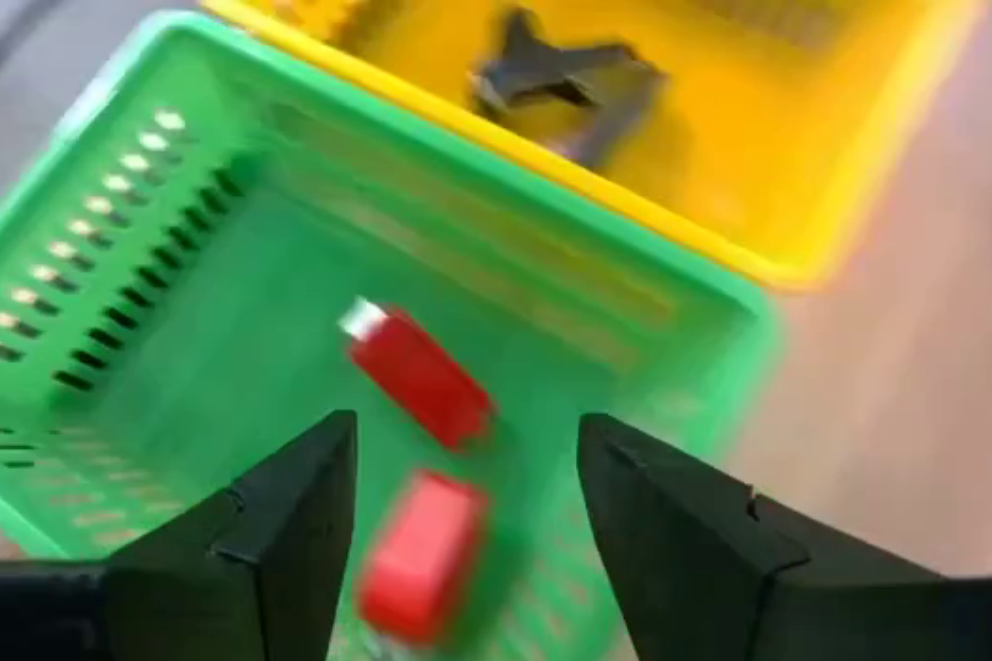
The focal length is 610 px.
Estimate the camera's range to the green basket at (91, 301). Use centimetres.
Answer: 16.1 centimetres
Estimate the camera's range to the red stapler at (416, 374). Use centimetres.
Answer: 14.9 centimetres
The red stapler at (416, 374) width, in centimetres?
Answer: 1.8 centimetres
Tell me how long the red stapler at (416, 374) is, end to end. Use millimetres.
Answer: 41 millimetres
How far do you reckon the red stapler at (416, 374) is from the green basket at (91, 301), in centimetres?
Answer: 8.9 centimetres
